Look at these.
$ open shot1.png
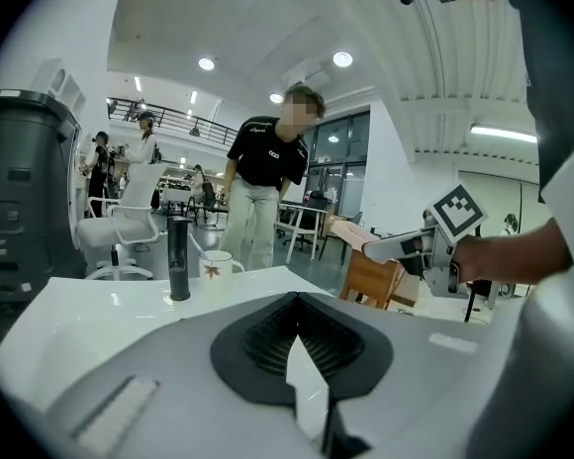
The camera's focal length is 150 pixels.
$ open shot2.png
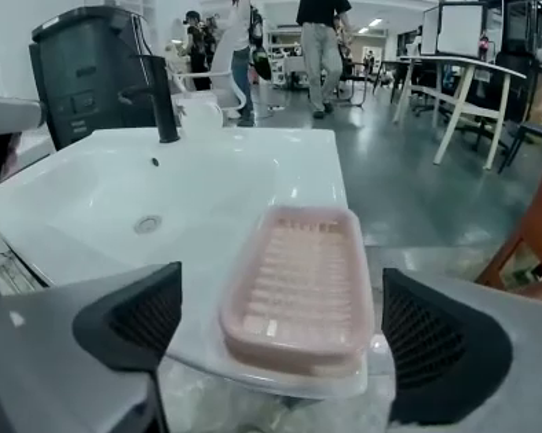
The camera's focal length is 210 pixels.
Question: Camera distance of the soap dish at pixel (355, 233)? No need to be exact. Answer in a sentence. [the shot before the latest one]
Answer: Its depth is about 0.3 m.

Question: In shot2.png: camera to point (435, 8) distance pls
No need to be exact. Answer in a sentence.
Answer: Its depth is about 0.8 m.

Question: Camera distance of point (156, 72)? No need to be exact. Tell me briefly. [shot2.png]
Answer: Roughly 0.3 m.

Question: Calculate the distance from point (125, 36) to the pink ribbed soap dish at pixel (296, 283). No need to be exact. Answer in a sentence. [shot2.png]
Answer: They're about 1.4 m apart.

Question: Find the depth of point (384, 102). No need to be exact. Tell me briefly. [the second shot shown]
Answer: Looks like 2.7 m.

